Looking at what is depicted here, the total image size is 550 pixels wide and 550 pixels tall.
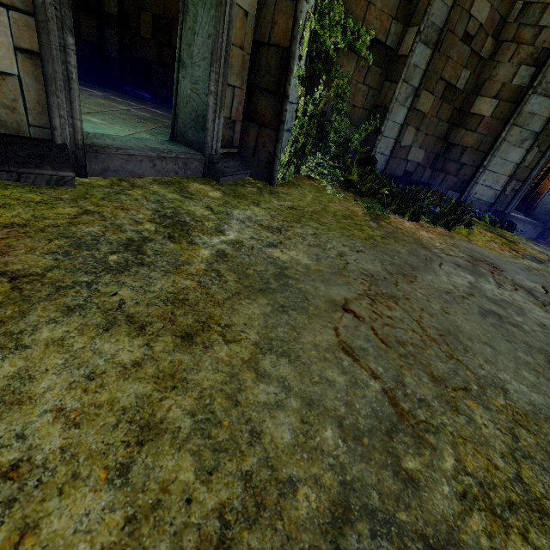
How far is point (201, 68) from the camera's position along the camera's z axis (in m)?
3.68

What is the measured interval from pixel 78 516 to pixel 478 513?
1488 mm

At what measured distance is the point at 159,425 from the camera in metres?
1.08

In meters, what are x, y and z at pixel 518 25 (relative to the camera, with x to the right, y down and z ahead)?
(6.60, -6.76, 7.45)

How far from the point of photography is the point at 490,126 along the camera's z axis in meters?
8.28

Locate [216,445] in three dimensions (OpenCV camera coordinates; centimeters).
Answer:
(-23, 67, 108)

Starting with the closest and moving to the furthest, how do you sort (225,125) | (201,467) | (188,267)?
1. (201,467)
2. (188,267)
3. (225,125)

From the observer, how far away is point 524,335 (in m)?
2.59

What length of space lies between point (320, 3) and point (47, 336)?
22.3ft

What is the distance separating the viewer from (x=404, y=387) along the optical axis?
1.61 metres

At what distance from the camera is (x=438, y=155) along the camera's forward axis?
29.6 feet

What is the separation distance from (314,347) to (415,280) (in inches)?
70.4

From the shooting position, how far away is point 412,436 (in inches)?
53.4

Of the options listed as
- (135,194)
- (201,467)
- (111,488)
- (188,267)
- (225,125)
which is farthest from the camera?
(225,125)

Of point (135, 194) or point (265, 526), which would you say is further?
point (135, 194)

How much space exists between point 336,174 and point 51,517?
5.90 meters

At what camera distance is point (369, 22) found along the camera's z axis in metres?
5.88

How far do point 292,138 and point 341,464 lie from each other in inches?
190

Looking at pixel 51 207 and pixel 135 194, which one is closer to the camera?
pixel 51 207

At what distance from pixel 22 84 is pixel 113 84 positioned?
9.06m

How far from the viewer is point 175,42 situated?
27.8 feet

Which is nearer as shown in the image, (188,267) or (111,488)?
(111,488)

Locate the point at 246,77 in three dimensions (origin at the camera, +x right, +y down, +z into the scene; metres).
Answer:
(-0.45, -3.07, 4.28)
